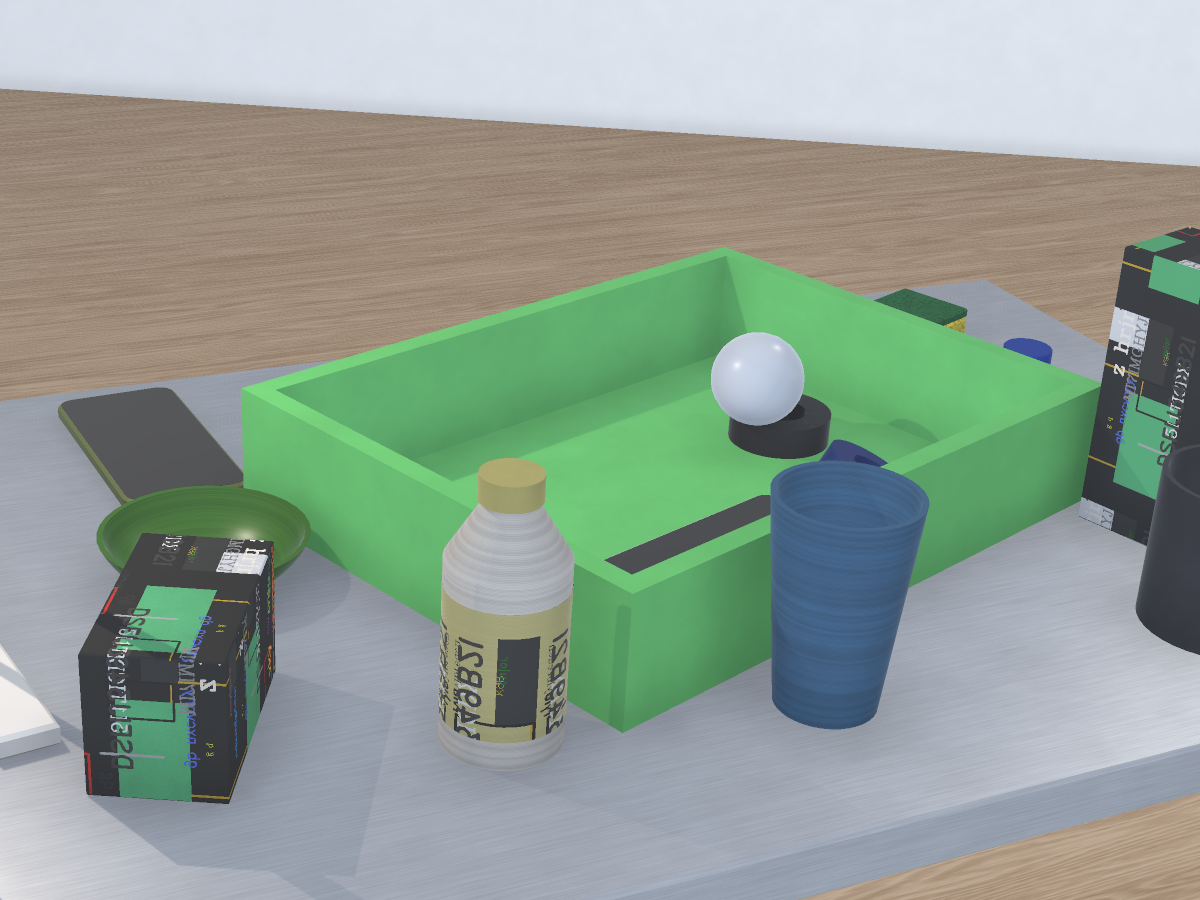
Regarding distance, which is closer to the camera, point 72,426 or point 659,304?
point 72,426

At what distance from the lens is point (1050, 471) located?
1170 millimetres

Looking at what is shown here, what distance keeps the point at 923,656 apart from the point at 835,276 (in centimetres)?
261.6

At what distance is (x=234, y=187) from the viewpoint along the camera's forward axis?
3.871 metres

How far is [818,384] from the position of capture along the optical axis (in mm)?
1324

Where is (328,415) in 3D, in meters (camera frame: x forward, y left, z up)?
(1.141, 0.154, 0.020)

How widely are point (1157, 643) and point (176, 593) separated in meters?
0.509

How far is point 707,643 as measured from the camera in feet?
3.201

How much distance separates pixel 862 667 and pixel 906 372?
36.2cm

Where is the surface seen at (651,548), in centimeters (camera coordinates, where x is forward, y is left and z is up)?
(109.9, -2.8, -5.4)

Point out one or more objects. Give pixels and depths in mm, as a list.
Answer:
- box (178, 669): 852 mm
- phone (147, 443): 1191 mm

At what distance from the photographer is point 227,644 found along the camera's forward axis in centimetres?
86.3

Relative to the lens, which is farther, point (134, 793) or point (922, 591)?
point (922, 591)

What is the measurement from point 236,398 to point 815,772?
1.685 feet

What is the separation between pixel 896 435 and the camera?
4.186 ft

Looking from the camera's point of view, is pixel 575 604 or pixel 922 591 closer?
pixel 575 604

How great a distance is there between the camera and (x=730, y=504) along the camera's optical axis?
1.172 metres

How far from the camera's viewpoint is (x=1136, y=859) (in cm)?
204.5
